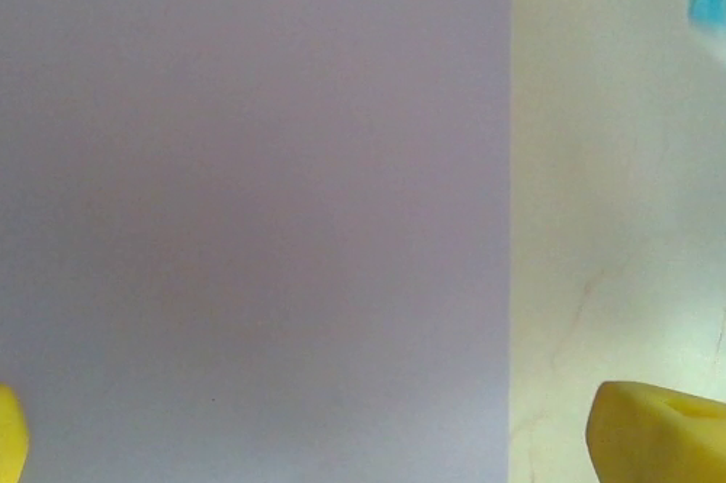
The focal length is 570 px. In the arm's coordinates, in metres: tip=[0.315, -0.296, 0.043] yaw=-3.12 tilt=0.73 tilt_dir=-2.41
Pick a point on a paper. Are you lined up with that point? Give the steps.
Paper: pixel (190, 203)
Where the gripper would land if lowered straight down: (227, 374)
Error right in the image ≈ -0.008 m
Error up in the image ≈ 0.034 m
Image right, in the arm's axes = (cos(yaw), sin(yaw)) = (cos(-3.12), sin(-3.12)) = (-1.000, -0.022)
Image up, in the arm's axes = (-sin(yaw), cos(yaw)) = (0.022, -1.000)
Move = error right × image right + error up × image up = -0.008 × (-1.000, -0.022) + 0.034 × (0.022, -1.000) = (0.009, -0.034) m
Target = tip + move = (0.315, -0.296) + (0.009, -0.034) = (0.324, -0.330) m
Length of the move = √(0.009² + (-0.034)²) = 0.035 m
Lined up (within 0.02 m)? 0.035 ≥ 0.02, so no
